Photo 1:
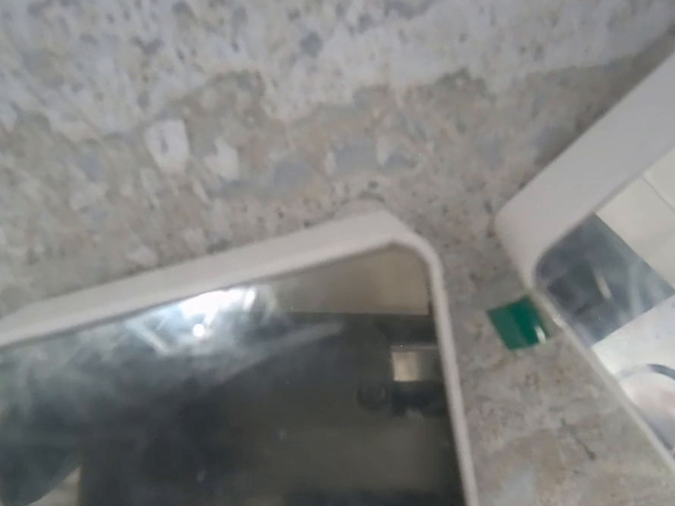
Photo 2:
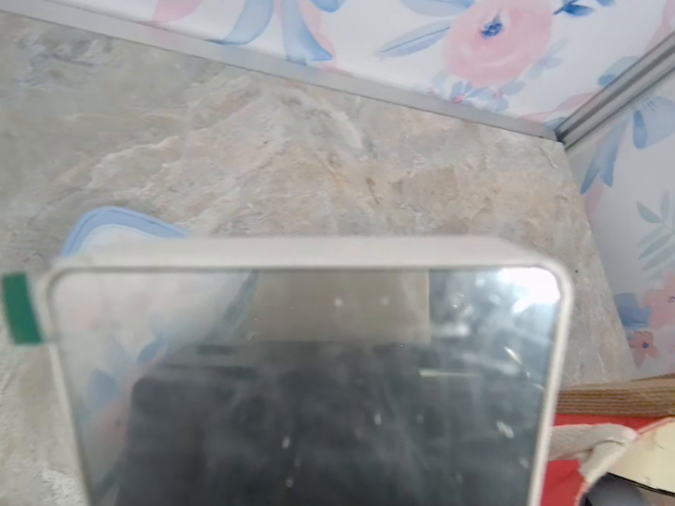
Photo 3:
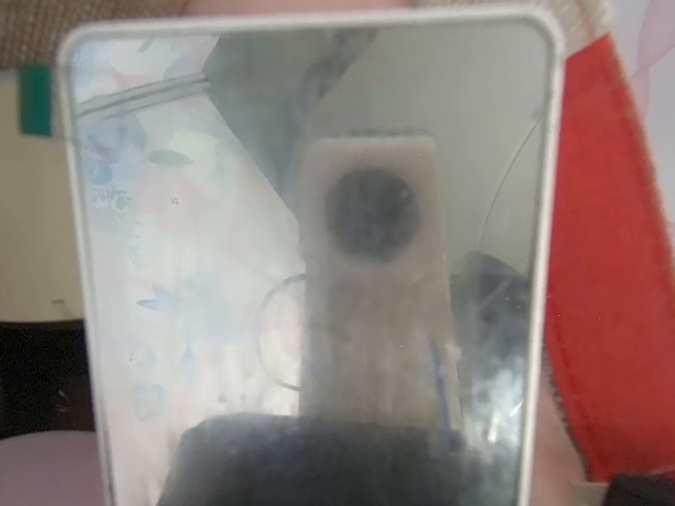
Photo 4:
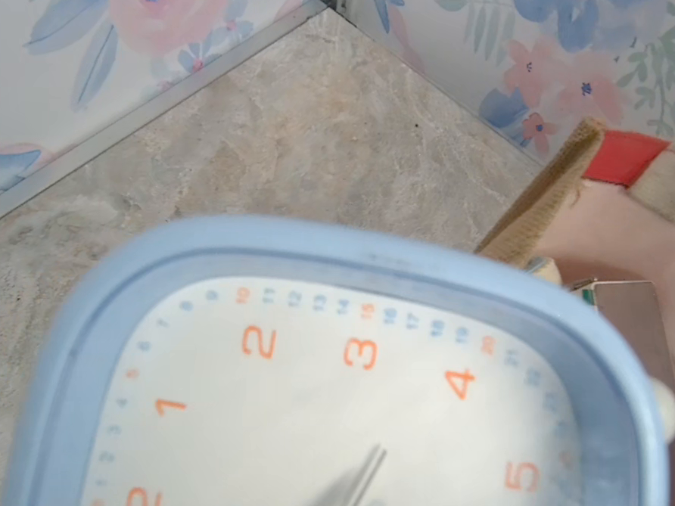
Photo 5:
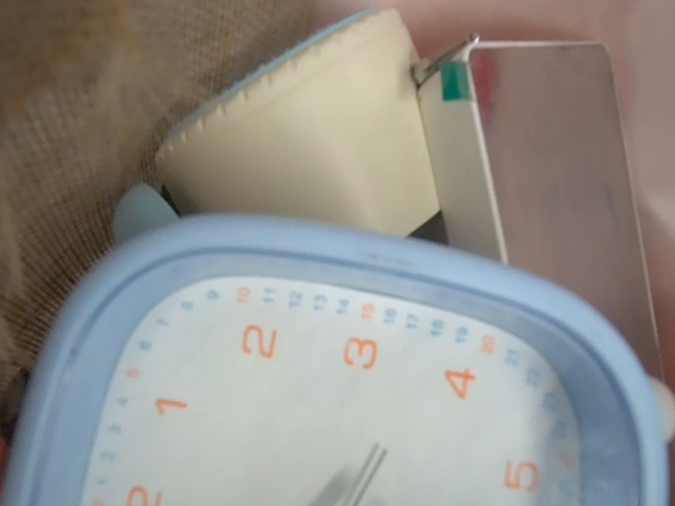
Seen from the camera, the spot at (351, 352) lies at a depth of 7.7 centimetres.
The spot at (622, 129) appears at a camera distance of 16.0 centimetres.
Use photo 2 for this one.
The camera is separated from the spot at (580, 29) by 64.4 centimetres.
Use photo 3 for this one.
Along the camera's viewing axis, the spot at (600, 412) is 11.7 centimetres out.
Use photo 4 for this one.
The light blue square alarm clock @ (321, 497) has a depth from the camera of 7.2 centimetres.
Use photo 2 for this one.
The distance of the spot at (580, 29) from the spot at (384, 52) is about 24.0 centimetres.
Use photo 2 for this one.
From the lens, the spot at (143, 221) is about 35.5 centimetres away.
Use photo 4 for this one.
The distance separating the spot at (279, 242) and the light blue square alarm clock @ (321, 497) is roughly 3.6 centimetres.
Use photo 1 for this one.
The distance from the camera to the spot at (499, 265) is 8.4 centimetres.
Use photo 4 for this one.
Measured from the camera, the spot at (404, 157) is 56.3 centimetres away.
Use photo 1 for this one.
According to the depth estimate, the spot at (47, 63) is 6.6 centimetres from the camera.
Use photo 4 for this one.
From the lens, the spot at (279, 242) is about 7.1 centimetres away.
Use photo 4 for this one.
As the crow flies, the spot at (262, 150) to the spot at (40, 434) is 49.6 centimetres.
